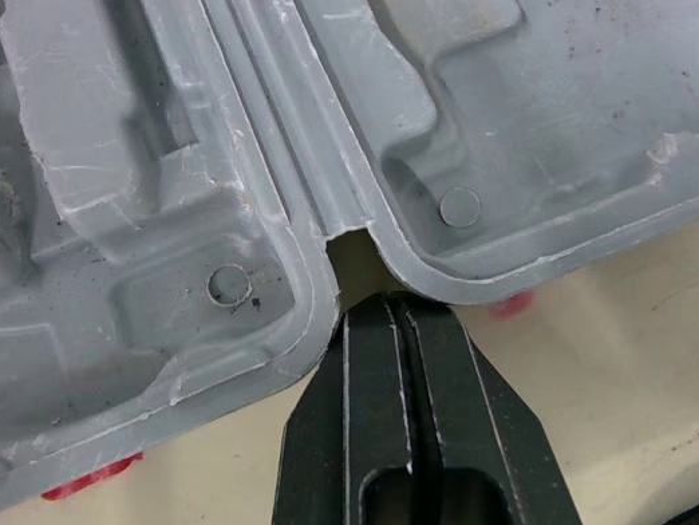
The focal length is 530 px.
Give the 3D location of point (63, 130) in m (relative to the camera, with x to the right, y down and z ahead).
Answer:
(-0.052, -0.024, 0.094)

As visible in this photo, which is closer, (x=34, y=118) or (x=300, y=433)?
(x=300, y=433)

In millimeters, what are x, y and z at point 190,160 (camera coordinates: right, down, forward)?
(-30, -19, 100)

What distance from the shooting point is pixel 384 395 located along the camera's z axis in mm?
68

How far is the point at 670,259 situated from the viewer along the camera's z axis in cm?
11.1

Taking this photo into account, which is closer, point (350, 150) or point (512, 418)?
point (512, 418)

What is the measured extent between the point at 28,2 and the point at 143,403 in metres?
0.081

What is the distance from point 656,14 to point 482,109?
1.84 inches

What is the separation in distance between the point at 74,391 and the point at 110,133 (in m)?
0.048

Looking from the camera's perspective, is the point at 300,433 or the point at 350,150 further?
the point at 350,150

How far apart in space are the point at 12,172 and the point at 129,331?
41 mm

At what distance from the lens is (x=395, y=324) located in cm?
8.9

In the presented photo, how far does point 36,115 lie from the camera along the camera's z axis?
95 millimetres

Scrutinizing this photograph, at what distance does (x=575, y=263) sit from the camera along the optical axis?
0.277ft

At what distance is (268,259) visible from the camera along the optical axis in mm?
102

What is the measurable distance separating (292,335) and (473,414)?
0.098 feet

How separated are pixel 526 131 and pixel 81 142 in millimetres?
86

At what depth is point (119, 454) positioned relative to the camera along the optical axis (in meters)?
0.077

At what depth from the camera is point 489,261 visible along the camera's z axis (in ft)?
0.284

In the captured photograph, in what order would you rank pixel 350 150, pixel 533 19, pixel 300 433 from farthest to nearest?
pixel 533 19, pixel 350 150, pixel 300 433

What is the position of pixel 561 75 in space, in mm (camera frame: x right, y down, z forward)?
(45, -40, 114)

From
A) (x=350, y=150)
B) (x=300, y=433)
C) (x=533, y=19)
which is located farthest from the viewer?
(x=533, y=19)

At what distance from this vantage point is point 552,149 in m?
0.108
